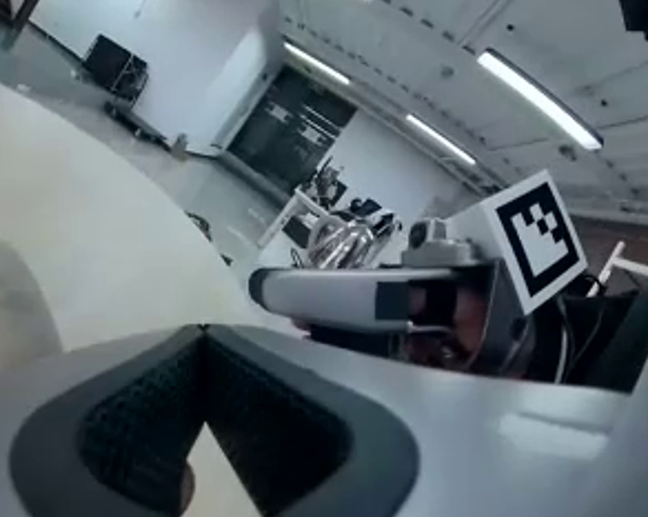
Input: Guess how far point <52, 27> is from the lens. Answer in m. Round it.
Output: About 3.3 m
Input: farther from camera: point <205, 16> or point <38, 80>?
Output: Point <205, 16>
Input: I need to know: is point <422, 18> nearer the camera than point <422, 156> is?
Output: Yes
Input: Hey, which is nearer the camera, point <174, 247> or point <54, 318>?
Output: Point <54, 318>
Input: how far point <54, 318> from point <422, 18>
Answer in m. Round it.
Output: About 3.8 m
